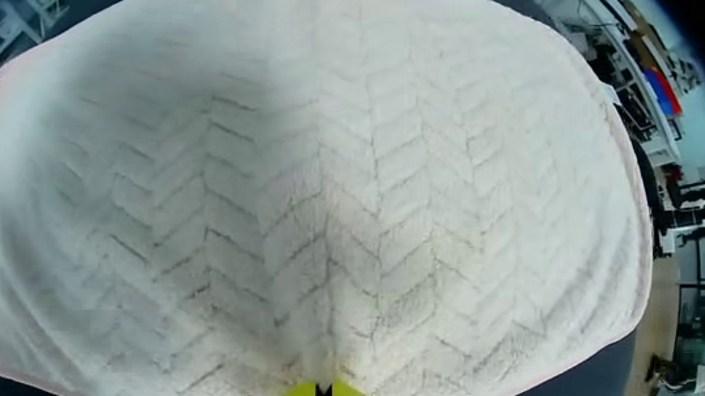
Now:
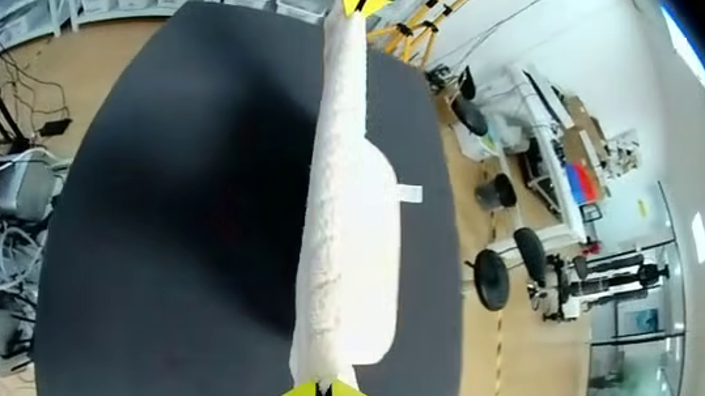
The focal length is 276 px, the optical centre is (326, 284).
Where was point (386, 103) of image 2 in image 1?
out of view
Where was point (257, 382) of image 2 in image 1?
out of view
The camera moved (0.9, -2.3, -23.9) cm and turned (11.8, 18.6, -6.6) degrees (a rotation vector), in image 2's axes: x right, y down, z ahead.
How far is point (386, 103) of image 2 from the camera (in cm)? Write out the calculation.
Same point in image 1: out of view, so can't triangulate
Depth by eye ≈ 49.4 cm
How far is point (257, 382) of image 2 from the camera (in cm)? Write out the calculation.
Same point in image 1: out of view, so can't triangulate
Depth by eye ≈ 31.6 cm
